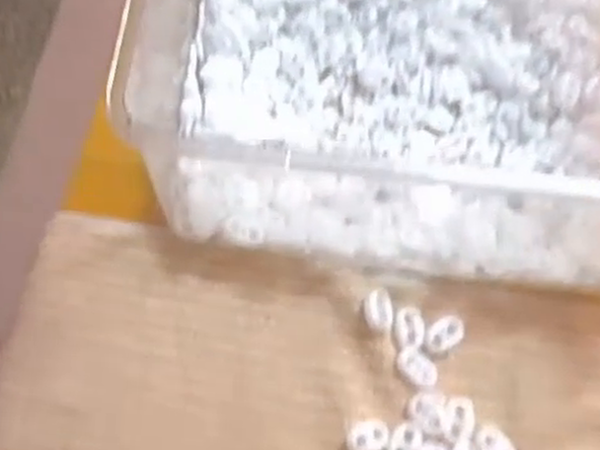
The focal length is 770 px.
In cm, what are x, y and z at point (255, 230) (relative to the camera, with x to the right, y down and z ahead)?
(-2.5, 0.3, 41.0)

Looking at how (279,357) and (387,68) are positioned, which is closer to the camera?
(279,357)

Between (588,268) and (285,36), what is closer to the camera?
(588,268)

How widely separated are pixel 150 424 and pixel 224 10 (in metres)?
0.26

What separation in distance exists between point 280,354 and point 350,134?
0.468ft

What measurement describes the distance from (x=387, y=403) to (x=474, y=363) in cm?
5.2

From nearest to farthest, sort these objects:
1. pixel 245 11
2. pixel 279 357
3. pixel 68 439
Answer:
pixel 68 439
pixel 279 357
pixel 245 11

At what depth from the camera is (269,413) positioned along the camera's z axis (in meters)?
0.39

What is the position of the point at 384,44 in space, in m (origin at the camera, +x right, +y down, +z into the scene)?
(0.051, -0.114, 0.497)

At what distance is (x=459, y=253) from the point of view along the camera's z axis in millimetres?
432

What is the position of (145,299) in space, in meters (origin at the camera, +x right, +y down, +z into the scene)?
(-0.083, 0.040, 0.403)

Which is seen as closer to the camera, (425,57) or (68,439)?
(68,439)

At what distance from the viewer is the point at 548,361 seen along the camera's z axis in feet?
1.39

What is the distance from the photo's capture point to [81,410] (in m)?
0.37

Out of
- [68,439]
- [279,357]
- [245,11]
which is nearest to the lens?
[68,439]

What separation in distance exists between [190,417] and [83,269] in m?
0.10

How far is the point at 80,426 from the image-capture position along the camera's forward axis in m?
0.37

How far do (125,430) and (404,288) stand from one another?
0.546 feet

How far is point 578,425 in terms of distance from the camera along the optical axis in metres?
0.41

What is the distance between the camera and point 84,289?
1.297 feet

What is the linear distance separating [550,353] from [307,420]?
13.2 cm

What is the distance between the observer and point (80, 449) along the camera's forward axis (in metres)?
0.36

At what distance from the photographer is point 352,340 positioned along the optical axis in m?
0.41
